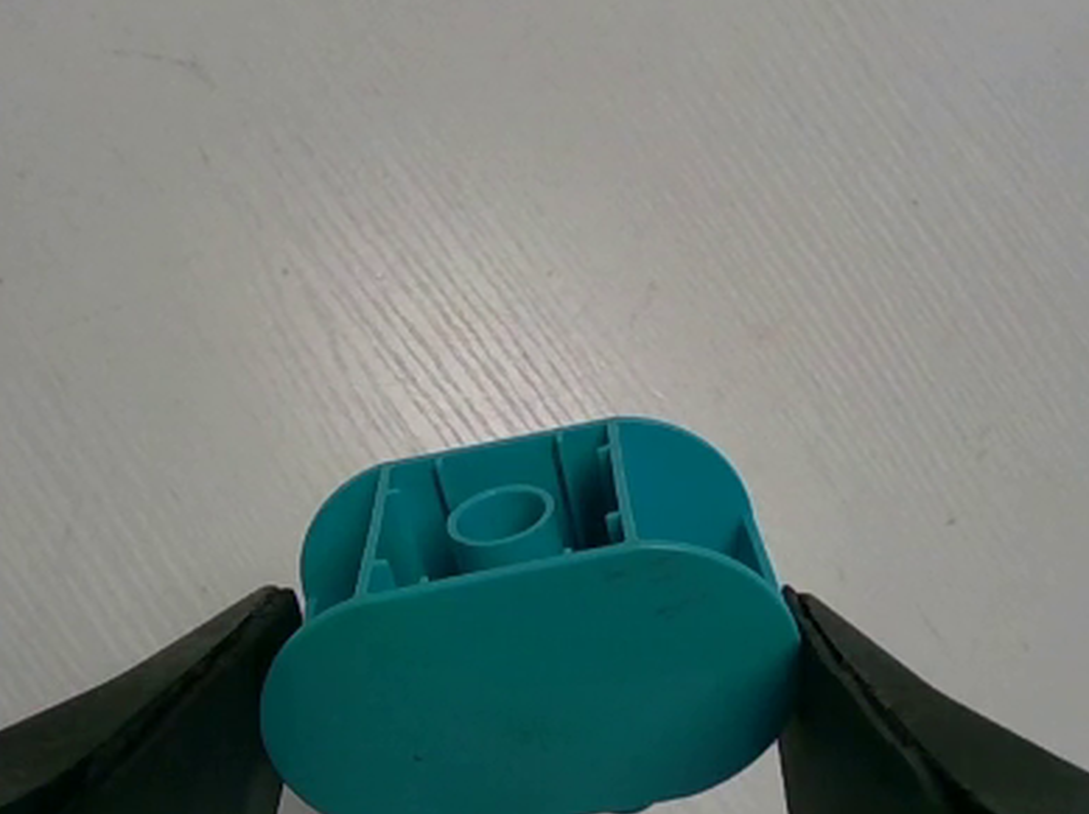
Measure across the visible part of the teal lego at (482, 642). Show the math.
True size ≈ 5.7 cm
Opposite edges: (268, 685), (776, 584)
Size in pixels = √((776 - 268)² + (685 - 584)²) = 518 px
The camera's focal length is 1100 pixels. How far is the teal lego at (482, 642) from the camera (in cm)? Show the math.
Distance = focal length × true size / size in pixels = 1100 × 5.7 / 518 = 12.1 cm
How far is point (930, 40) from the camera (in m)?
0.343
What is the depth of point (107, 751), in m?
0.091
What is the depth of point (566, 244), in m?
0.309
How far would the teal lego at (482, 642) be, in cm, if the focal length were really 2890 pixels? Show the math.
Distance = focal length × true size / size in pixels = 2890 × 5.7 / 518 = 31.8 cm
